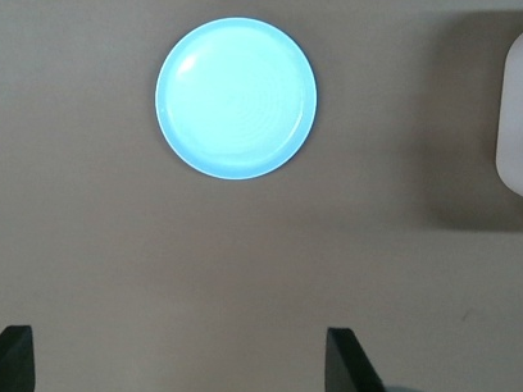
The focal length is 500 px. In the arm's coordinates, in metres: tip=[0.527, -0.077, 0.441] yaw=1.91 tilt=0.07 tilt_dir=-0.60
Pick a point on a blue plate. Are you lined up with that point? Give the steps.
Blue plate: pixel (235, 96)
Where the gripper would land: (223, 173)
Error right in the image: about 0.016 m
Error up in the image: about 0.090 m
Image right, in the arm's axes = (cos(yaw), sin(yaw)) = (cos(1.91), sin(1.91)) = (-0.333, 0.943)
Image up, in the arm's axes = (-sin(yaw), cos(yaw)) = (-0.943, -0.333)
Move = error right * image right + error up * image up = 0.016 * (-0.333, 0.943) + 0.090 * (-0.943, -0.333) = (-0.090, -0.015) m
New position = tip + move = (0.527, -0.077) + (-0.090, -0.015) = (0.437, -0.092) m
Distance to move = sqrt((-0.090)^2 + (-0.015)^2) = 0.091 m
Lined up (within 0.02 m)? 0.091 >= 0.02, so no
